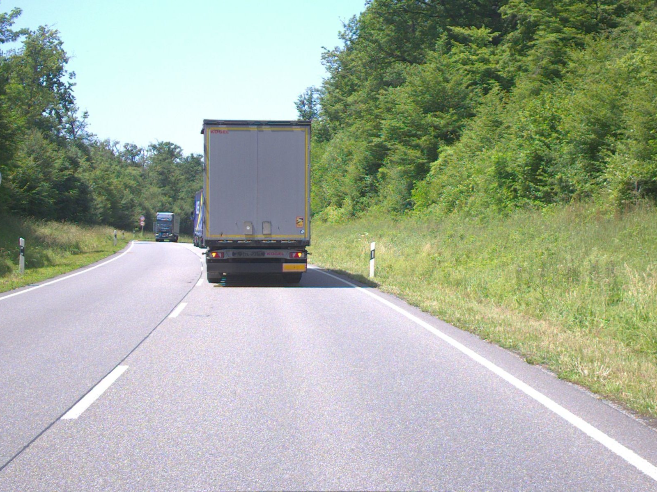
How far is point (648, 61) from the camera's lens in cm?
3889

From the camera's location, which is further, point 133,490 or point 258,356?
point 258,356

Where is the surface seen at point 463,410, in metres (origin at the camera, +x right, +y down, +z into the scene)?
(1.12, 1.35, 11.66)

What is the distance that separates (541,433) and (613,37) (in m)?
44.1

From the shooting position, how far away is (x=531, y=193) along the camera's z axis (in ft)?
176

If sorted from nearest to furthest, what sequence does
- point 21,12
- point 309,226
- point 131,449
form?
point 131,449
point 309,226
point 21,12

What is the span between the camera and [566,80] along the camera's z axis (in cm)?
5774

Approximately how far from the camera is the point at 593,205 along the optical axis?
40.5 metres

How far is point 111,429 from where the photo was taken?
1037 centimetres

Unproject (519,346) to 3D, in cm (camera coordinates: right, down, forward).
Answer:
(235, 123, 1737)

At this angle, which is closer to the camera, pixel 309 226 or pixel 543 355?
pixel 543 355

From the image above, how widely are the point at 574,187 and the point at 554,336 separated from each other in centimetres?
2523

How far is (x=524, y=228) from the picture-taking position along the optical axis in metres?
44.4

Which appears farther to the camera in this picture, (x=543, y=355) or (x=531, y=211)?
(x=531, y=211)

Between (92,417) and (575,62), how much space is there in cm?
4944

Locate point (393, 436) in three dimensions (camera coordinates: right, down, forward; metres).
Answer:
(0.46, 1.34, 9.95)

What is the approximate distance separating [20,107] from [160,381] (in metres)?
60.0

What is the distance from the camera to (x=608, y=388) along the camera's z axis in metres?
13.0

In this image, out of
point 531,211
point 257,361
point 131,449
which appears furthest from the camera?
point 531,211

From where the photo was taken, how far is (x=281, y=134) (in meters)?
32.6

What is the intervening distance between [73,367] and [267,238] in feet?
58.6

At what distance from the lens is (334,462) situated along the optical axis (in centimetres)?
891

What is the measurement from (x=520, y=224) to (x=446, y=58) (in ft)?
102
